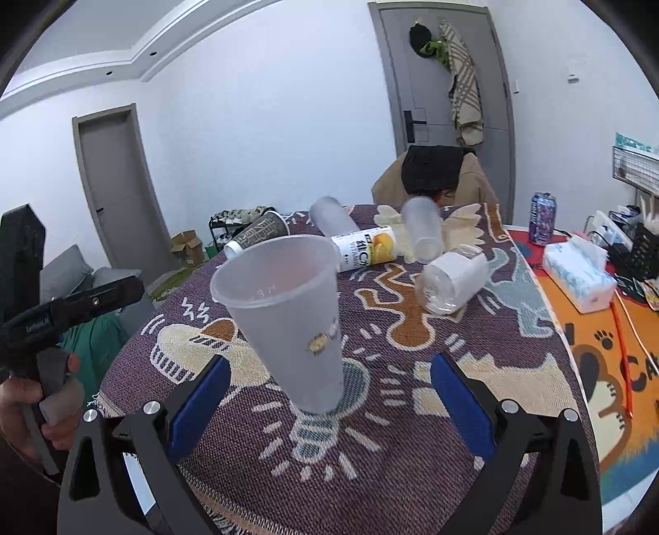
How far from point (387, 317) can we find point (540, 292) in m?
0.25

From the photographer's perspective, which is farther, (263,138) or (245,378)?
(263,138)

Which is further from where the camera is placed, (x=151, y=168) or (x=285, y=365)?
(x=151, y=168)

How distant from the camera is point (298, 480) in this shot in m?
0.16

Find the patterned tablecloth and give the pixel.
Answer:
(412,453)

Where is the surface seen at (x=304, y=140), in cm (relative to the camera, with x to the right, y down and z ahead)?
(-19.1, -107.2, 170.4)

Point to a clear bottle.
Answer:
(451, 278)

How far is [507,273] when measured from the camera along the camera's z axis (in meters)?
0.35

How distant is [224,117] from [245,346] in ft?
7.19

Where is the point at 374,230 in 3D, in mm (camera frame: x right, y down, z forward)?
(76, -88, 421)

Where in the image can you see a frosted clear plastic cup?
[293,317]

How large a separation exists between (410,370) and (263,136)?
81.08 inches

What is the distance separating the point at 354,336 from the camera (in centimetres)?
30.7

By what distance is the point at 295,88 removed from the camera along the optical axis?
4.827ft

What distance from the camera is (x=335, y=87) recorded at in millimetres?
1413

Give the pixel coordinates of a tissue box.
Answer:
(577, 276)

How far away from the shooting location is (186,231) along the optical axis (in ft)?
8.25

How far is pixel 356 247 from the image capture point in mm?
407

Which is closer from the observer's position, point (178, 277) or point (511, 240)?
point (511, 240)

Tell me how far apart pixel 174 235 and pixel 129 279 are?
3033mm

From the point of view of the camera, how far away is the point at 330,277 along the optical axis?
0.480ft
